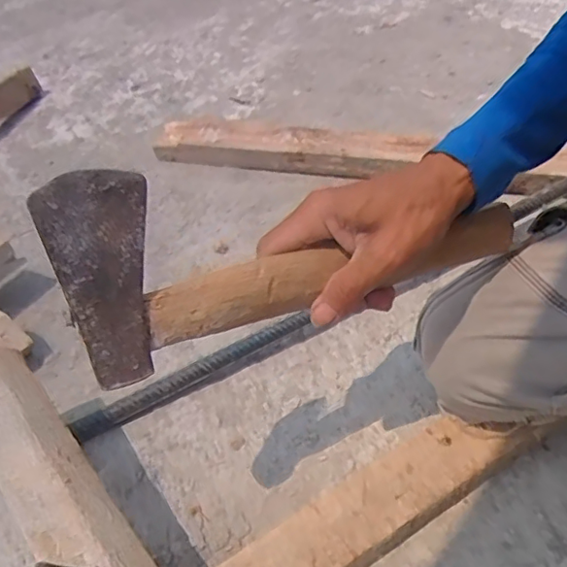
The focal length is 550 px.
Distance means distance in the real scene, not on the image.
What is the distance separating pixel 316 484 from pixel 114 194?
324mm

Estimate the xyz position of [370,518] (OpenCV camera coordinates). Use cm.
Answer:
(6.8, 18.3, 42.7)

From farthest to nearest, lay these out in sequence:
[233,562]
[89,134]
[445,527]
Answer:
[89,134]
[445,527]
[233,562]

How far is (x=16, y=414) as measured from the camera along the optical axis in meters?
0.412

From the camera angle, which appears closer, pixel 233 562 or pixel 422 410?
pixel 233 562

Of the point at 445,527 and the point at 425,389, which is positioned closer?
the point at 445,527

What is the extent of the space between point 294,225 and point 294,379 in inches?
10.16

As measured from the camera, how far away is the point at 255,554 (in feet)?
1.347

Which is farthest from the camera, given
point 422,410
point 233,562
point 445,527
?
point 422,410

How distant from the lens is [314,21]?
120.0cm

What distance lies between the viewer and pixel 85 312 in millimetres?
292

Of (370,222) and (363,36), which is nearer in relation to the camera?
(370,222)

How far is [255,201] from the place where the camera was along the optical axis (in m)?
0.776

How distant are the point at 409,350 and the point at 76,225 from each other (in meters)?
0.396

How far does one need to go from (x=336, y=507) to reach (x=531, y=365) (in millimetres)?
185

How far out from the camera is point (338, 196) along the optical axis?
0.345 metres

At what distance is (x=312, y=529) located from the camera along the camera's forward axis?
423 mm

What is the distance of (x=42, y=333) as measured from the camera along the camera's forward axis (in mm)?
621

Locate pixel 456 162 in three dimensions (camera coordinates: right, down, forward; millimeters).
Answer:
(110, -76, 347)

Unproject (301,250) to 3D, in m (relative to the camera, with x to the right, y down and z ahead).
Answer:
(0.012, -0.021, 0.357)

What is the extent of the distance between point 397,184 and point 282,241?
3.19 inches

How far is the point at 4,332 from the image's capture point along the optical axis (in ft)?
1.858

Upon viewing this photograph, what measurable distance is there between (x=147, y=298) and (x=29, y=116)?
821 millimetres
